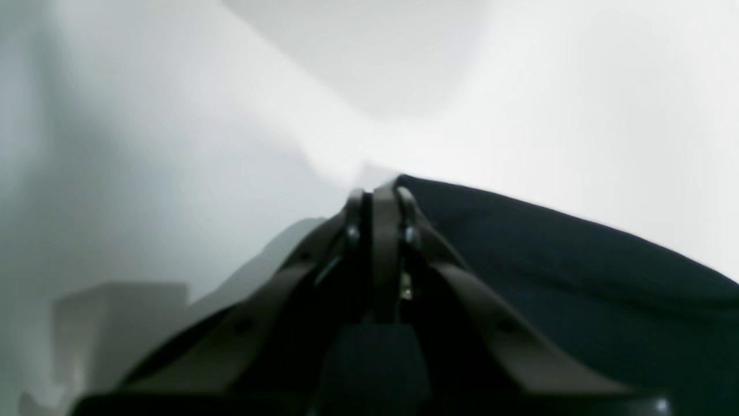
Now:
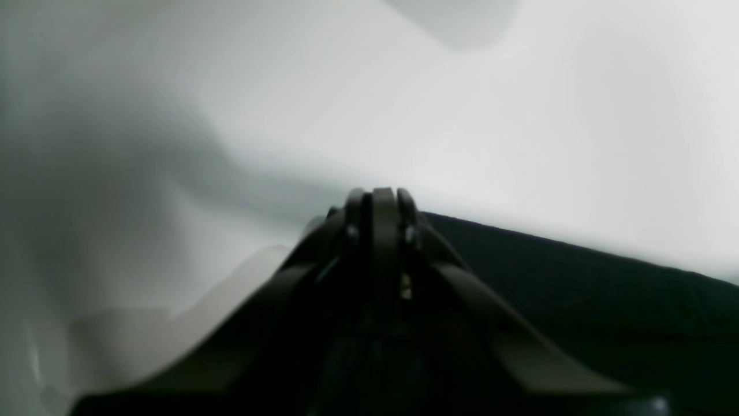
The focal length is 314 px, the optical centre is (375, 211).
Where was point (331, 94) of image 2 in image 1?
[165, 197]
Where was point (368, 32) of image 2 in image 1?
[240, 98]
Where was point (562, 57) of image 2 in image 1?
[530, 142]
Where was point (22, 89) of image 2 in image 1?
out of view
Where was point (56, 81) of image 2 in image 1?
out of view
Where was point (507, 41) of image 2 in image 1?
[451, 117]
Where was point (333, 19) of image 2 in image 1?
[187, 77]
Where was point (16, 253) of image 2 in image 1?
out of view
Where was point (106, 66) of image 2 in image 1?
out of view
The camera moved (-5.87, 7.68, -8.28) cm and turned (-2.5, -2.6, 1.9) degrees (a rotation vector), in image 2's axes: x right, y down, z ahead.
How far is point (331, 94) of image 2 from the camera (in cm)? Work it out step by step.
Match in image 1: (165, 197)
Lens distortion: small
Corrected for the turn = (165, 197) rotated by (2.5, 2.6, -1.9) degrees = (184, 190)
Shift in x = 184 - 331 = -147 px
Pixels from centre = 184 - 375 = -191 px
Depth = (focal length * move right - pixels from centre * move ahead) / shift = (314 * (-5.87) - (-191) * (-8.28)) / (-147) = (-1843.18 - 1581.48) / (-147) = -3424.66 / (-147) = 23.3 cm
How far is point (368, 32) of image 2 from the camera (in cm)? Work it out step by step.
Match in image 1: (240, 98)
Lens distortion: small
Corrected for the turn = (240, 98) rotated by (2.5, 2.6, -1.9) degrees = (251, 89)
Shift in x = 251 - 368 = -117 px
Pixels from centre = 251 - 375 = -124 px
Depth = (focal length * move right - pixels from centre * move ahead) / shift = (314 * (-5.87) - (-124) * (-8.28)) / (-117) = (-1843.18 - 1026.72) / (-117) = -2869.9 / (-117) = 24.5 cm
